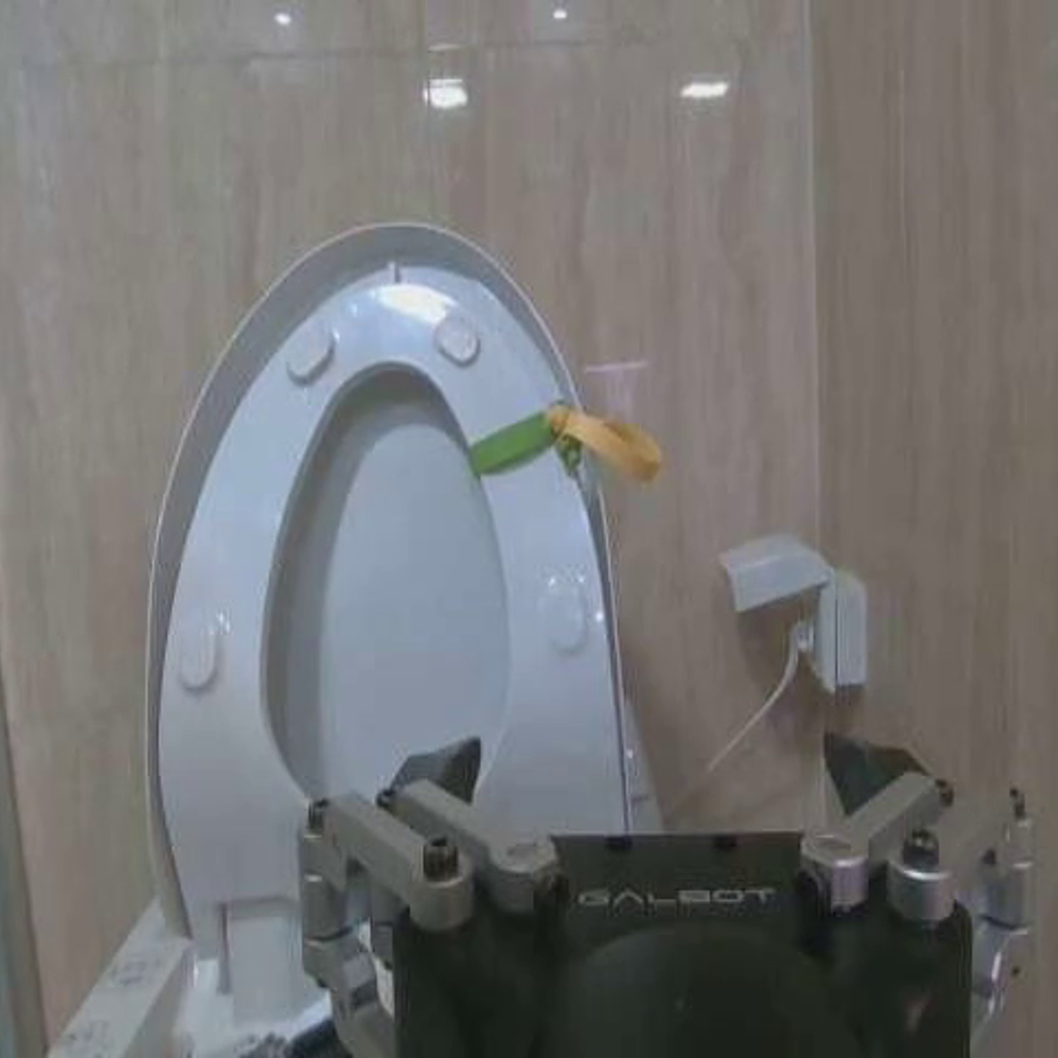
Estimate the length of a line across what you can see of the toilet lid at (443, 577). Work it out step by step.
Real span ≈ 36.8 cm
Edge pixels: (151, 603), (607, 563)
Span in the image = √((607 - 151)² + (603 - 563)²) = 458 px
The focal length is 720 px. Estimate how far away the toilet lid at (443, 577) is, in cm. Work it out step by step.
Depth = focal length × real span / span in the image = 720 × 36.8 / 458 = 57.9 cm
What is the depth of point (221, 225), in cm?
85.5
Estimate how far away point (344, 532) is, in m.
0.63
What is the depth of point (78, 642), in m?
0.88
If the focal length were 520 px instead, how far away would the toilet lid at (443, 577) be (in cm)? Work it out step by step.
Depth = focal length × real span / span in the image = 520 × 36.8 / 458 = 41.8 cm
